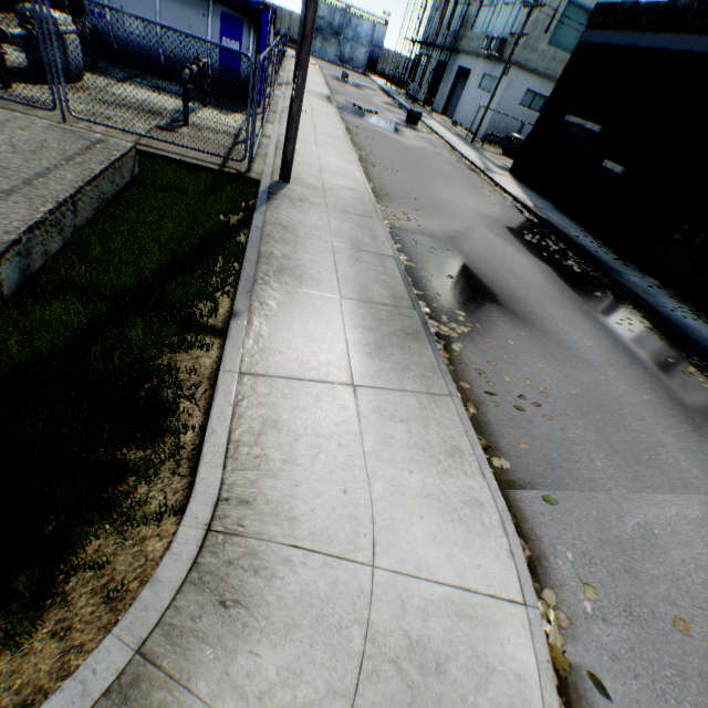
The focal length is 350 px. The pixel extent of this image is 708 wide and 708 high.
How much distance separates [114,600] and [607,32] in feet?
68.8

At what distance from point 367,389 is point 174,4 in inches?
615

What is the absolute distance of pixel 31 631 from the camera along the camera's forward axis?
2.18 meters

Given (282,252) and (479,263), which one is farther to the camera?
(479,263)

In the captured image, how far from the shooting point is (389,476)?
3494mm

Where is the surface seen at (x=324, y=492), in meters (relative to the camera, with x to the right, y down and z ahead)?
(-0.26, 1.25, 3.18)

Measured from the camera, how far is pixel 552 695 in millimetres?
2555

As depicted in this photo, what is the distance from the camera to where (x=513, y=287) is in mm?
8523

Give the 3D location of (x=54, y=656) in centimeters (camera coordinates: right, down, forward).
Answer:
(-180, 182, 213)

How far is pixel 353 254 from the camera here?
6855 millimetres

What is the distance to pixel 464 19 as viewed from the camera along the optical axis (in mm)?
31469

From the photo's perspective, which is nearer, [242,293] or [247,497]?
[247,497]

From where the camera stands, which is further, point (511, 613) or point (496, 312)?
point (496, 312)

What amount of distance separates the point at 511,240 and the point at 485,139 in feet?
62.2

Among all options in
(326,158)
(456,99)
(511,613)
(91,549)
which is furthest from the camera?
(456,99)

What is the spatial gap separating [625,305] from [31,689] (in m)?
12.6

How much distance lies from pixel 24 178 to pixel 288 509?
541 centimetres

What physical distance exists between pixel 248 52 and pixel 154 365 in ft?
47.5

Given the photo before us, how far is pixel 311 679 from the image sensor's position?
2.25 meters

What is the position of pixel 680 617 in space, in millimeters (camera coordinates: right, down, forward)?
(3218, 2597, 3484)

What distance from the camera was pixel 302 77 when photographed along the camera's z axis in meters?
7.36

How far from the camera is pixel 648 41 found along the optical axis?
1183 centimetres

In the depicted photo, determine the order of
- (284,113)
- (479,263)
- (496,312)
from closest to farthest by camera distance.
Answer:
(496,312) < (479,263) < (284,113)
